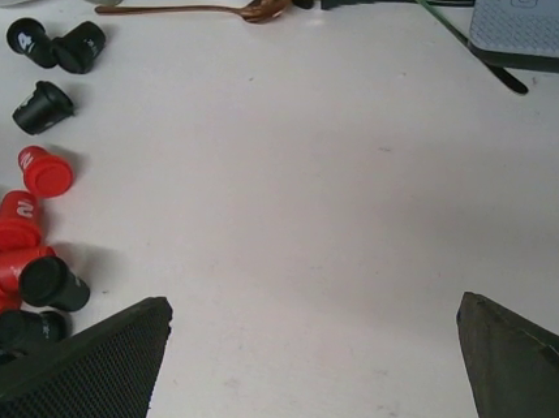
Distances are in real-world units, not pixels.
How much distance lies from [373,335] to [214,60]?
28.2 cm

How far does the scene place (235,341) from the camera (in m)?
0.340

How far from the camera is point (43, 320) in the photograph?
353mm

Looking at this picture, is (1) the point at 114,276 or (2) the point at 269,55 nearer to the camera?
(1) the point at 114,276

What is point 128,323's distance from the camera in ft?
0.404

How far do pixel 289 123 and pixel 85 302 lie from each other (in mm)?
207

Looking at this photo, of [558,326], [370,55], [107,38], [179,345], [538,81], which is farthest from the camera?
[107,38]

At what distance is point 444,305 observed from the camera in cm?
31.9

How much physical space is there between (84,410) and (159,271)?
28.6 centimetres

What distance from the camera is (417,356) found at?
308 millimetres

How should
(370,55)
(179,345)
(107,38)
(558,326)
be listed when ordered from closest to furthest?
(558,326), (179,345), (370,55), (107,38)

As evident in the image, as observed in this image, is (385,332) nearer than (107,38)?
Yes

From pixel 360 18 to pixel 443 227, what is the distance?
0.689ft

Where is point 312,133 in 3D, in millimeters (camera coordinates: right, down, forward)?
(26, -59, 406)

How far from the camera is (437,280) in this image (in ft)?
1.073

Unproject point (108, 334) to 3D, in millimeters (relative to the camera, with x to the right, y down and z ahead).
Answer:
(-37, 27, 113)

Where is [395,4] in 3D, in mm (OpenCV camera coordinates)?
(100, -176, 448)

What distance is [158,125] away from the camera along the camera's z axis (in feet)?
1.465

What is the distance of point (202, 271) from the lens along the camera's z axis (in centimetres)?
37.1

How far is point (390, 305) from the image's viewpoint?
327 millimetres

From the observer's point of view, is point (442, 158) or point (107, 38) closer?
point (442, 158)

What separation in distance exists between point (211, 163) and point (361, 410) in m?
0.221

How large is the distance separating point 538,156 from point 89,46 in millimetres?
394
